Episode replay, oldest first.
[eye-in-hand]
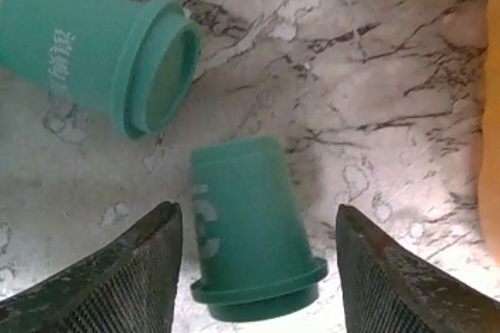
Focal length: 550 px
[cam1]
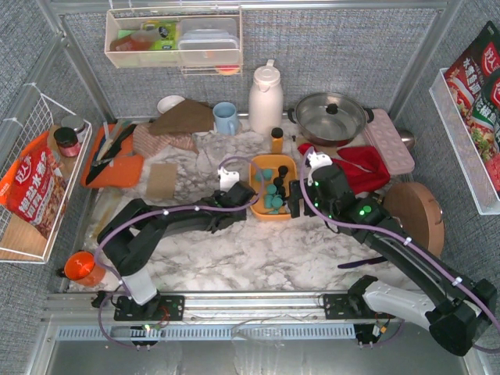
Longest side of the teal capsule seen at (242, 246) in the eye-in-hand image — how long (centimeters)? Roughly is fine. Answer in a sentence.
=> Physically, the teal capsule seen at (242, 246) in the eye-in-hand image is about 4 centimetres in length.
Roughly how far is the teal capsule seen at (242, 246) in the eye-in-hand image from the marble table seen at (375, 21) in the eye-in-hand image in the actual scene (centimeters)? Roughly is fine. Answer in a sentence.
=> Measured in 3D, the distance from the teal capsule seen at (242, 246) in the eye-in-hand image to the marble table seen at (375, 21) in the eye-in-hand image is 7 centimetres.
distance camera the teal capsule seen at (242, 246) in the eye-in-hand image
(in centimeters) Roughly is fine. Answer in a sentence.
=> The estimated depth of the teal capsule seen at (242, 246) in the eye-in-hand image from the camera is 13 centimetres.
